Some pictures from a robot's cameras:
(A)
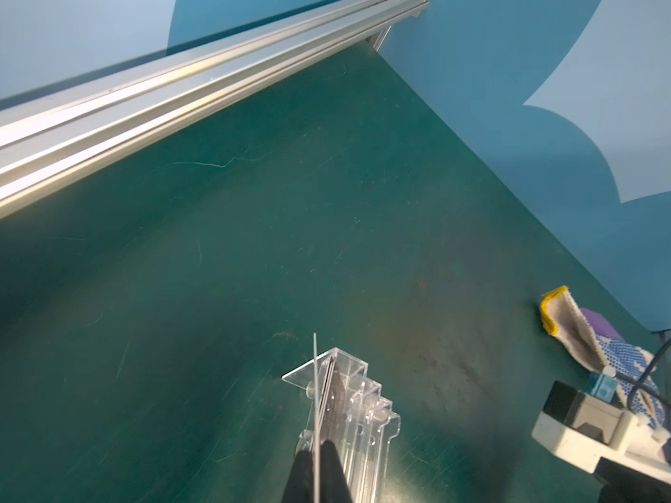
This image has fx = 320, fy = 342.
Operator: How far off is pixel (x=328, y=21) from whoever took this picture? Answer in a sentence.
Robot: That's 14.0 inches.
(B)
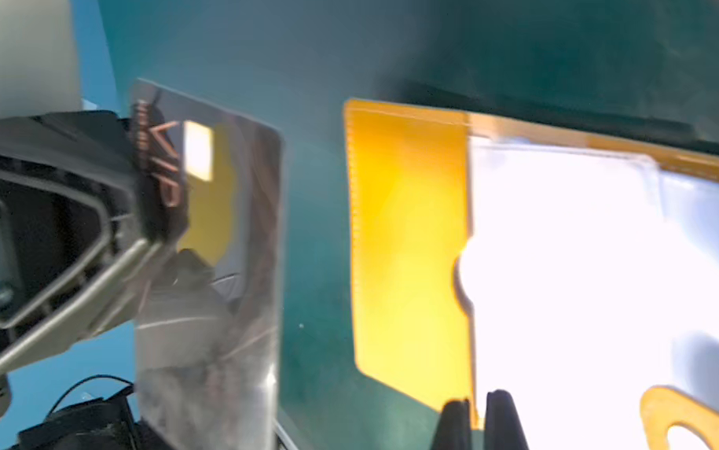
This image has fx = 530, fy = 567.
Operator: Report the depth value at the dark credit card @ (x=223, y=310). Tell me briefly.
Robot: Roughly 5.2 inches from the viewpoint.
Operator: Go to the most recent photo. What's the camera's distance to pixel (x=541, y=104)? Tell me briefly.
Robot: Looks like 5.3 inches.
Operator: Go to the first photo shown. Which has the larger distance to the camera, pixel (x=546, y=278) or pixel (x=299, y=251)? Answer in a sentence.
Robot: Pixel (x=546, y=278) is deeper.
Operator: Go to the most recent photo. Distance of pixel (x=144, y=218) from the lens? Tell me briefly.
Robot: Roughly 5.4 inches.
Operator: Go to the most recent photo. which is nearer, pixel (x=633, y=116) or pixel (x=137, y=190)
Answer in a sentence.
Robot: That's pixel (x=633, y=116).
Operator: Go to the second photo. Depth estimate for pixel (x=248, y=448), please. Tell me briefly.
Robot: Looks like 5.4 inches.
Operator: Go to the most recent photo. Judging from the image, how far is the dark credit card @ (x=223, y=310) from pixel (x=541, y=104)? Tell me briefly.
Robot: 3.6 inches
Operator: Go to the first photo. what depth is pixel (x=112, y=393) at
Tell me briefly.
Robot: Depth: 7.7 inches.
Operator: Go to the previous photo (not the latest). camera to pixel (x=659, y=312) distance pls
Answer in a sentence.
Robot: It's 23.6 inches away.
